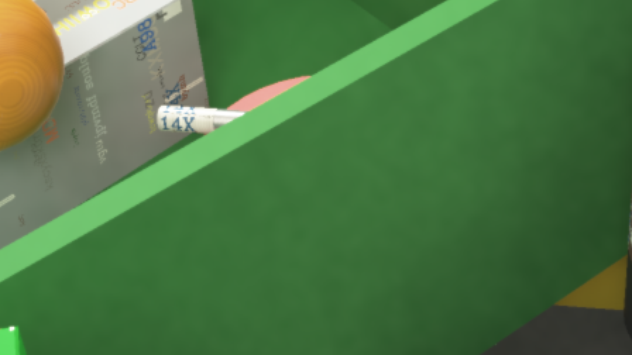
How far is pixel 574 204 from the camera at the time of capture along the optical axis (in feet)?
2.039

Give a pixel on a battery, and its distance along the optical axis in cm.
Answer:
[193, 119], 66.1 cm

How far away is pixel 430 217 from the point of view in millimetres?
565

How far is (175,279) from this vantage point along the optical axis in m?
0.497

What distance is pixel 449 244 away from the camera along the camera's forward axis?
582mm

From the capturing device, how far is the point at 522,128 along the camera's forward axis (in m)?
0.572

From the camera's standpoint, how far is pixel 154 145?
725 mm

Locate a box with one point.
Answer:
(98,107)

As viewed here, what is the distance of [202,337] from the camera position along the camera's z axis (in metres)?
0.521
